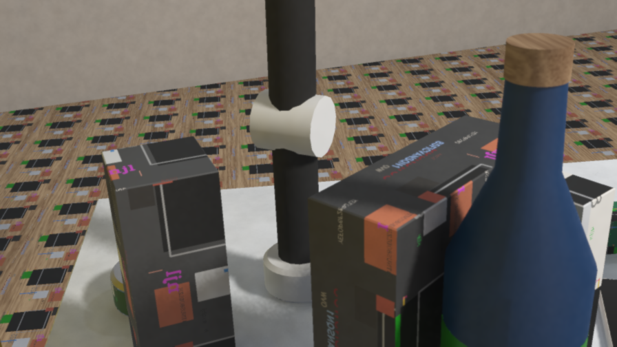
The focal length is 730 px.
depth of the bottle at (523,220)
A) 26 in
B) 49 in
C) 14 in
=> C)
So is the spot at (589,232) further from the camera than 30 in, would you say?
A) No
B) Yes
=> A)
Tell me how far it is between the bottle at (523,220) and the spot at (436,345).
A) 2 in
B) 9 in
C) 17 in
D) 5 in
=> D)
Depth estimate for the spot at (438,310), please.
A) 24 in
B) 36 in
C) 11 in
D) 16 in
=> D)
